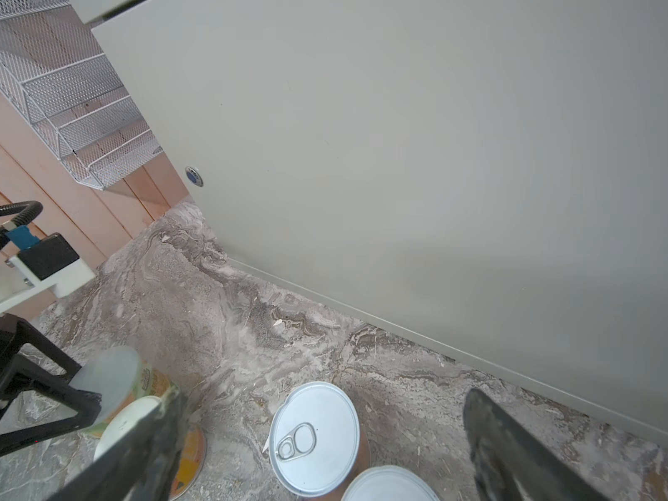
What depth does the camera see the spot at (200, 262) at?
51.5 centimeters.

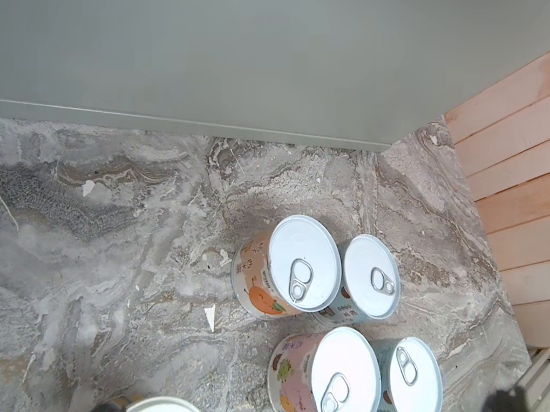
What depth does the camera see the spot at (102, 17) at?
20.6 centimeters.

